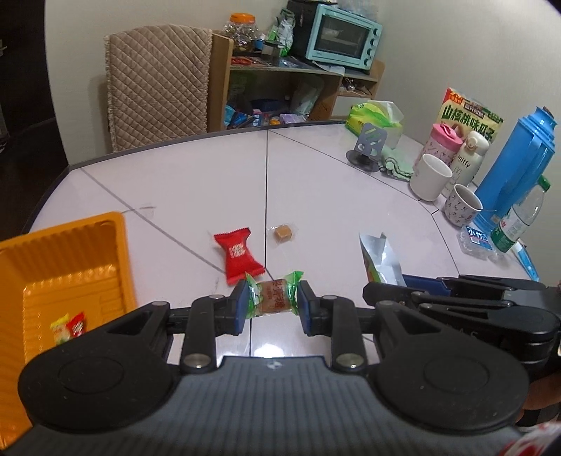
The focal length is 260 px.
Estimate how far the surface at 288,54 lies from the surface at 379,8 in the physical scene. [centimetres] 63.2cm
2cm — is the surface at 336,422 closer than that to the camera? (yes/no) no
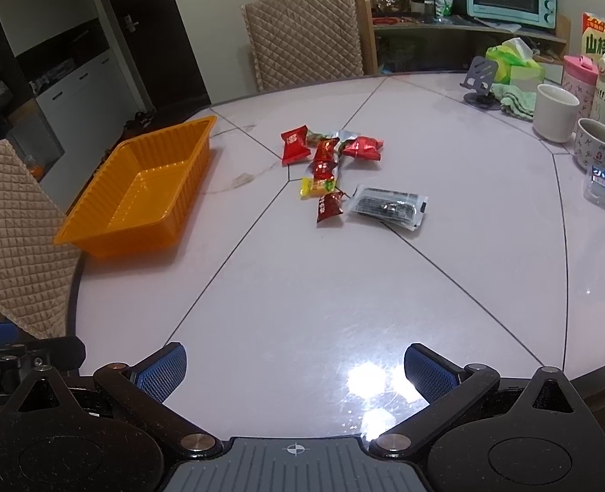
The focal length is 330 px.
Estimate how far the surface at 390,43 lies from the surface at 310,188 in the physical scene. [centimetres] 130.6cm
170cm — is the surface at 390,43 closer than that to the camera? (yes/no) yes
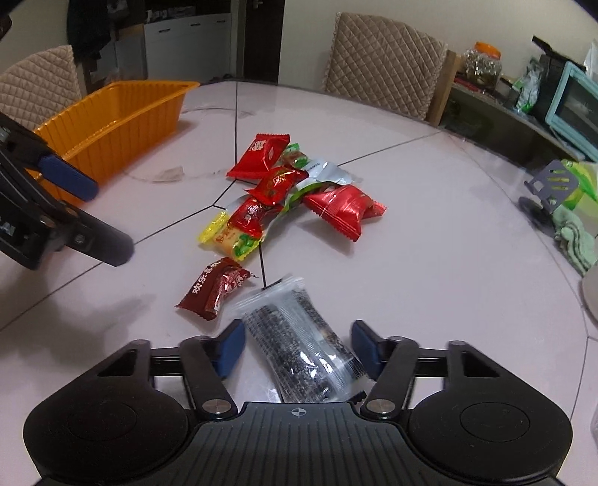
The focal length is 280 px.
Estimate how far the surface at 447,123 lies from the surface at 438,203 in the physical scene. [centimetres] 103.9cm
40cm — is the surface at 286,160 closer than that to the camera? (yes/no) yes
